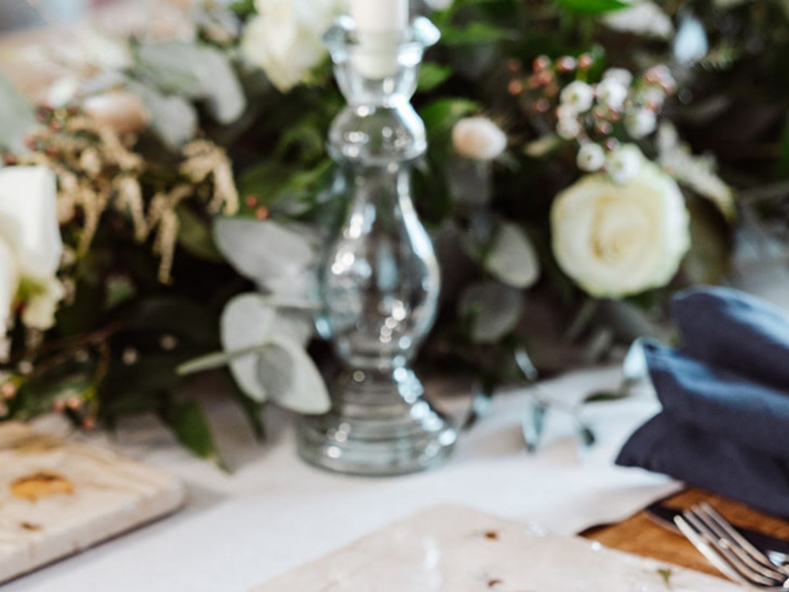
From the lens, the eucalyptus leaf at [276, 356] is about 109.2 centimetres away.
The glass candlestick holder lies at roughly 105.4 centimetres from the camera.
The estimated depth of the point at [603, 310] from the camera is 123.3 centimetres.
